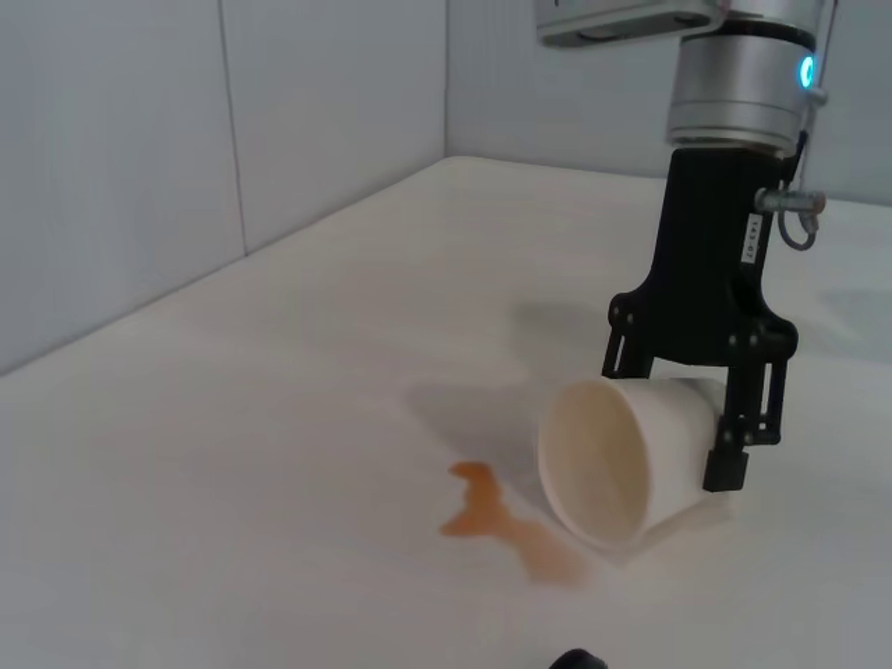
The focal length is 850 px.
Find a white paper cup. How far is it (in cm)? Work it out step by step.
Location: (623, 462)
Opposite edges: (537, 464), (707, 464)
Size in pixels = 707 - 537 = 170 px
Actual size ≈ 7.5 cm
Distance from the camera = focal length · actual size / size in pixels = 850 · 7.5 / 170 = 37.5 cm
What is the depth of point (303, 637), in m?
0.33
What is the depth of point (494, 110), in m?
0.93
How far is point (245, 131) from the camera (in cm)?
64.3
